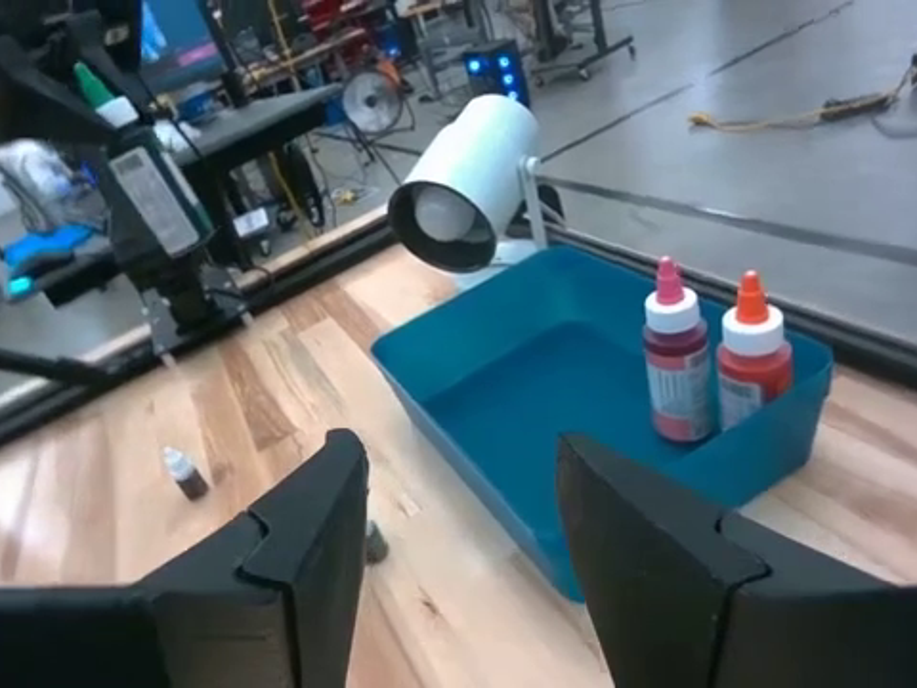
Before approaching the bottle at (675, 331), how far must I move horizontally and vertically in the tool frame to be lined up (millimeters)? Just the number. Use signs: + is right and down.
[141, 58]
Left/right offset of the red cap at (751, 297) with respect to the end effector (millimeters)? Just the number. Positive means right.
162
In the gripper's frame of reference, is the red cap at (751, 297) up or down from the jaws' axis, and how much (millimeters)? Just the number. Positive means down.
29
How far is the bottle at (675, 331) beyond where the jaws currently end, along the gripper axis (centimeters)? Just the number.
23.2
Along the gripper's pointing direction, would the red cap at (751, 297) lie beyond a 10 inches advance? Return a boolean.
false
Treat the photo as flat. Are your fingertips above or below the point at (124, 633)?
above
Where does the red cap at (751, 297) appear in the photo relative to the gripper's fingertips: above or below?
above
